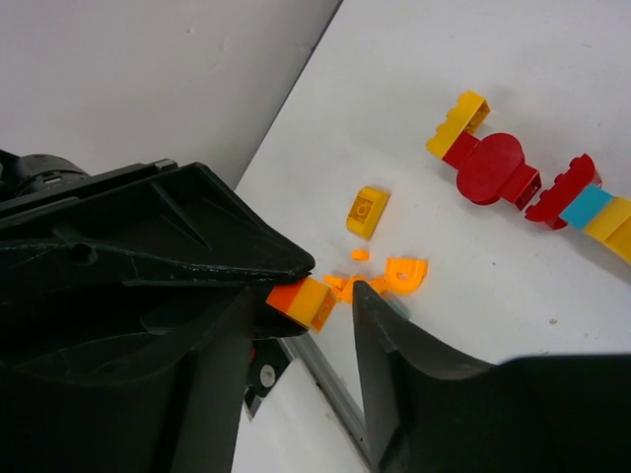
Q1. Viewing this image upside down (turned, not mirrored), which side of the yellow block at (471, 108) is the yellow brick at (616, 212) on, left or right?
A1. left

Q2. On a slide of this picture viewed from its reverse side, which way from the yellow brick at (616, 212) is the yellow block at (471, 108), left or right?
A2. right

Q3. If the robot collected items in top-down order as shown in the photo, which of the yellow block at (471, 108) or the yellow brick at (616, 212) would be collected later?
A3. the yellow brick

